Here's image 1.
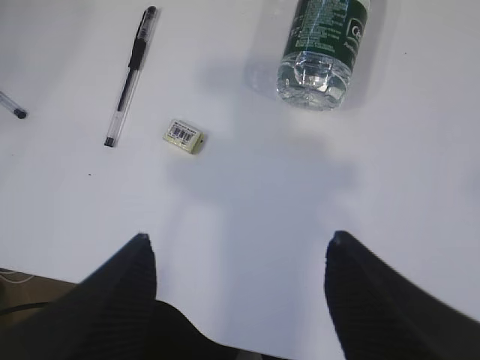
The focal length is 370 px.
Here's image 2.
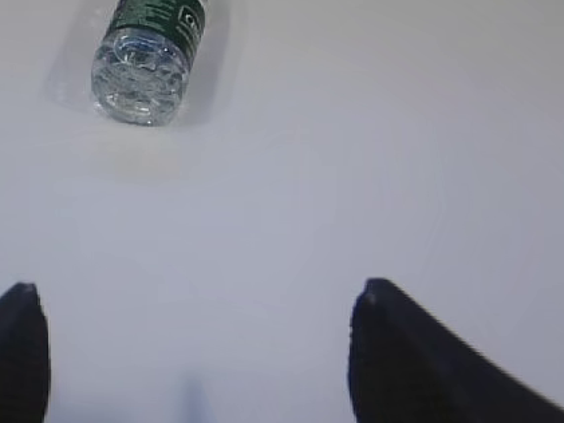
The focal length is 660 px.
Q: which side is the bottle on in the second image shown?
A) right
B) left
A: B)
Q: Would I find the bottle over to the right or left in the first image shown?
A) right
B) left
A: A)
